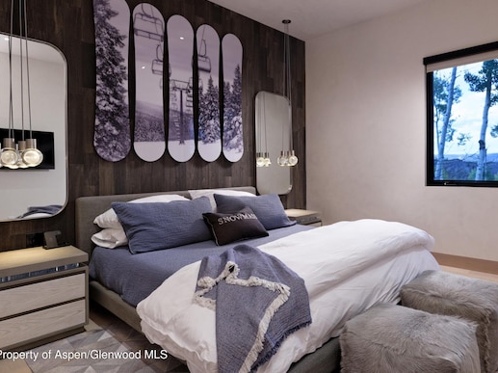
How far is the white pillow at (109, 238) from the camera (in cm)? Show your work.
Opposite edges: (91, 239), (126, 238)
Real size ≈ 27.9 cm
Size in pixels = sqrt((126 - 91)^2 + (239 - 238)^2) = 35 px
Focal length ≈ 350 px
Distance = focal length * real size / size in pixels = 350 * 27.9 / 35 = 279.0 cm
